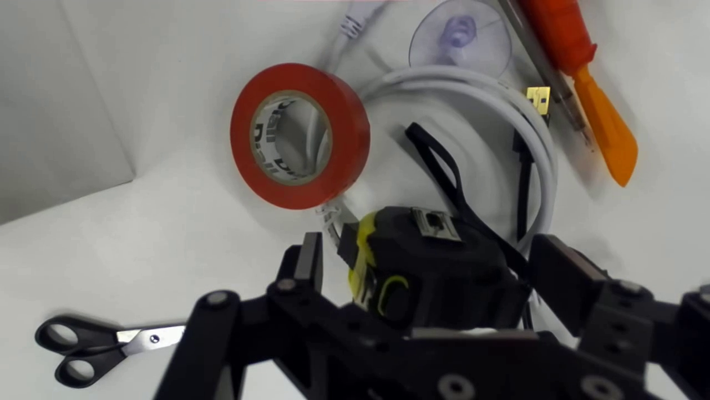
I'd like to know the width of the round red tape roll. [cm] Number only.
6.7
Determine whether the black tape measure or the suction cup is closer to the camera.
black tape measure
Determine the distance from the black tape measure seen at (432, 279) to the suction cup seen at (462, 38). [cm] Number only.
11.5
Let me know the depth of the round red tape roll. [cm] Number only.
16.7
